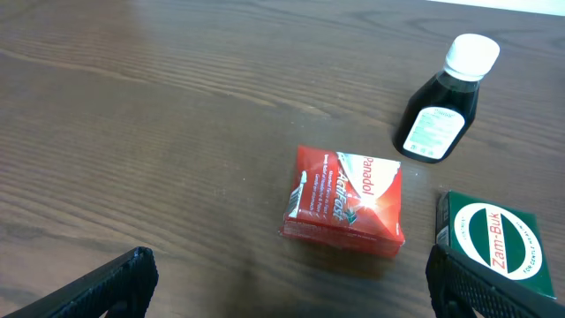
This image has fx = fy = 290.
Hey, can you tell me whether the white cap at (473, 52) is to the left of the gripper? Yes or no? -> No.
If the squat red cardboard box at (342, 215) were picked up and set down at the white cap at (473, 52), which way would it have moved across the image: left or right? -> Right.
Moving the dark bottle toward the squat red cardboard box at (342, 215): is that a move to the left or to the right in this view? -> Left.
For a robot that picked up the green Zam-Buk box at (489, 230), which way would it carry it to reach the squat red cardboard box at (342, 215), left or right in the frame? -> Left.
